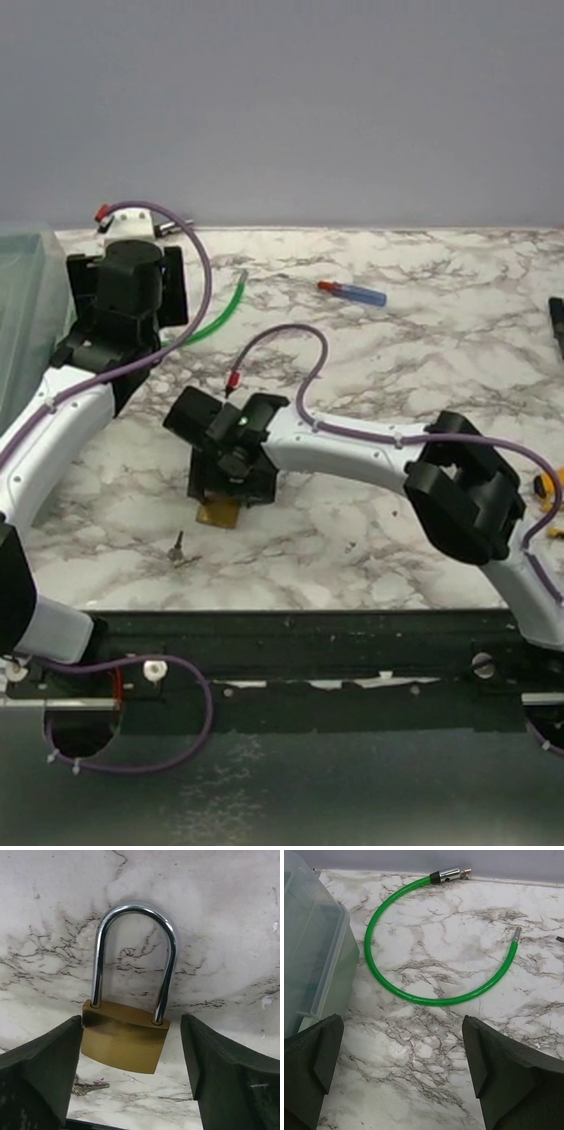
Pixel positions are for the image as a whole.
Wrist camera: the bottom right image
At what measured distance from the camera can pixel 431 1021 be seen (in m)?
0.38

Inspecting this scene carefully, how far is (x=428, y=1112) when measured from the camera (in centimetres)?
33.1

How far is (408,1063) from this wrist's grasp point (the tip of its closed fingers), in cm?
22.7

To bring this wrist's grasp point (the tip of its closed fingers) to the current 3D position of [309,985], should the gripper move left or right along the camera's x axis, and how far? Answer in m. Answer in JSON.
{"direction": "left", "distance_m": 0.123}

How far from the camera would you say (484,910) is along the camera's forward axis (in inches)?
17.33

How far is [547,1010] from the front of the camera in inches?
14.65

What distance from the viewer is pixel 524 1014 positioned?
372 millimetres

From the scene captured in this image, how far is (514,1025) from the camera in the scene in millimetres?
367

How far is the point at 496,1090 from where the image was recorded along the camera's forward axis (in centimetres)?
9.5

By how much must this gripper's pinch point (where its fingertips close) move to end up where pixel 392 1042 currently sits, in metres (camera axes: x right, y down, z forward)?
(-0.037, 0.064, 0.218)

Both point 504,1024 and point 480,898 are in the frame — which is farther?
point 480,898

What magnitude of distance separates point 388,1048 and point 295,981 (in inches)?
7.08

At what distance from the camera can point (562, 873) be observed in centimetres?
43.7

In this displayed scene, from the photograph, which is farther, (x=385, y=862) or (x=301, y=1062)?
(x=385, y=862)

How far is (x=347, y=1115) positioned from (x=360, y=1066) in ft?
0.24

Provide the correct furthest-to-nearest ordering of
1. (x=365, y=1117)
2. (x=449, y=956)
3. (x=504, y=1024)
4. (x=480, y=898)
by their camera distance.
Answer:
(x=480, y=898), (x=449, y=956), (x=504, y=1024), (x=365, y=1117)

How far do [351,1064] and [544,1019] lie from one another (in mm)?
315

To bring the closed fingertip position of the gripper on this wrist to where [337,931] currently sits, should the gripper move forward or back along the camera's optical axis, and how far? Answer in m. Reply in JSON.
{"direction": "forward", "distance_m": 0.153}

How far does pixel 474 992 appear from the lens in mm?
376

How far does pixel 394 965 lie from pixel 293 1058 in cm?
33.4

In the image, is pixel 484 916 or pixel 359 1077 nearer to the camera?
pixel 359 1077

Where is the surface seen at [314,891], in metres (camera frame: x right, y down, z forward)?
(-0.132, -0.119, 0.268)

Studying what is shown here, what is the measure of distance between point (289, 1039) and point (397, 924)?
0.37 meters

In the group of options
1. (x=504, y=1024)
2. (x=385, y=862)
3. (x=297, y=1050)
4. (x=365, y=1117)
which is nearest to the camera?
(x=297, y=1050)

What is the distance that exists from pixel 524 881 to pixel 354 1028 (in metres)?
0.42

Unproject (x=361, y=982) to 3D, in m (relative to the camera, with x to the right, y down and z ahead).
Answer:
(-0.111, -0.013, 0.403)

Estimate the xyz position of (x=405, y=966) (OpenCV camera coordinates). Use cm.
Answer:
(-3.3, -4.2, 40.9)
